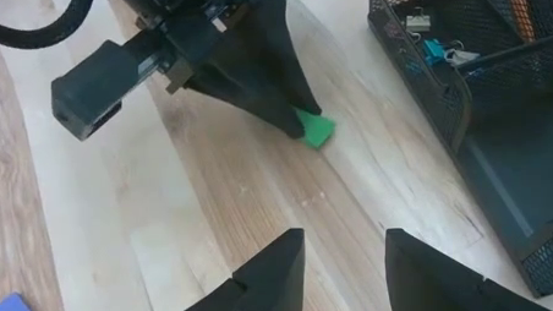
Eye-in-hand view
Measured from the camera, the farther of the spot at pixel (45, 176) and the organizer seen at (551, 136) is the spot at pixel (45, 176).
For the spot at pixel (474, 87) versus the spot at pixel (469, 309), the deeper object is the spot at pixel (474, 87).
The distance between the lens and the spot at pixel (458, 257) is 188 millimeters.
The image puts the spot at pixel (202, 53) at a depth of 201 millimeters.
Seen from the camera, the spot at pixel (282, 243) lies at a depth of 94 millimeters.
